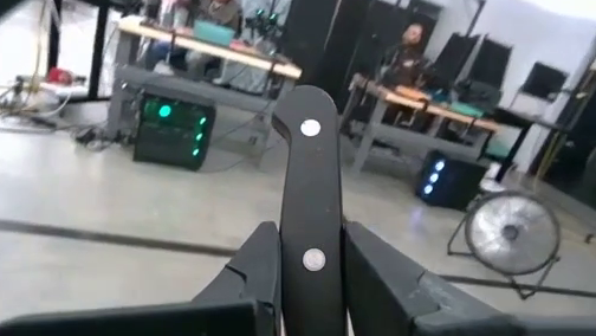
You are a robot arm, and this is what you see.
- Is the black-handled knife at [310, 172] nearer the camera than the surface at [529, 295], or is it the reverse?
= black-handled knife at [310, 172]
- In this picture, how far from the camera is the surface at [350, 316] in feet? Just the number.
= 0.3
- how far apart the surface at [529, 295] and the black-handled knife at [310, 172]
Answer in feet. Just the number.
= 9.9
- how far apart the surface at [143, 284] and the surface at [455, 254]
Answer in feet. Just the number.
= 7.2
